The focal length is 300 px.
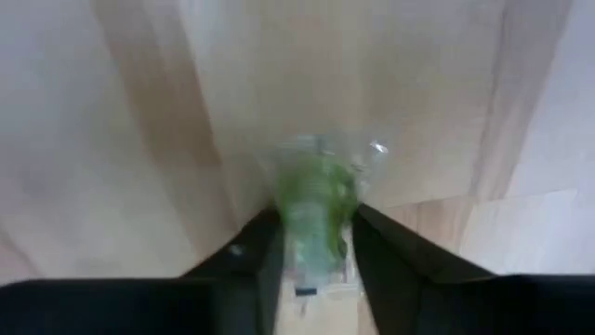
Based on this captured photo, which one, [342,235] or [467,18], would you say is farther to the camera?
[342,235]

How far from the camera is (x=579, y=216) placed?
0.125m

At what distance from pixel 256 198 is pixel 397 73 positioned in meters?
0.056

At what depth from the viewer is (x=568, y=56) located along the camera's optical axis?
8.9 centimetres

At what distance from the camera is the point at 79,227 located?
96 millimetres

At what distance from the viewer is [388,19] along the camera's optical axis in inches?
3.04

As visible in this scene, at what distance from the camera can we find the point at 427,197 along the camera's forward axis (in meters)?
0.109

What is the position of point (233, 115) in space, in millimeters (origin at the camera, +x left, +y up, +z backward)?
(17, 13, -82)

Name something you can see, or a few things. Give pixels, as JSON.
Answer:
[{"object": "small clear-wrapped green candy", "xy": [315, 199]}]

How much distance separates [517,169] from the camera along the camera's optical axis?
10.8 centimetres

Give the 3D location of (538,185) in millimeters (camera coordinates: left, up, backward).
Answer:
(-92, -8, -114)

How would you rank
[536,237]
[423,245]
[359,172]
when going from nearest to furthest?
[423,245] → [359,172] → [536,237]

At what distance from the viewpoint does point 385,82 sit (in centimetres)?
8.6

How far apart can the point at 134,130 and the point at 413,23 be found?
8.0cm

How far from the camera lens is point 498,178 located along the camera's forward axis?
10.9 centimetres

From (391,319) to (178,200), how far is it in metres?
0.070

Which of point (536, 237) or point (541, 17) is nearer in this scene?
point (541, 17)

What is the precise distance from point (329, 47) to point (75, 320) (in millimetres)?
74
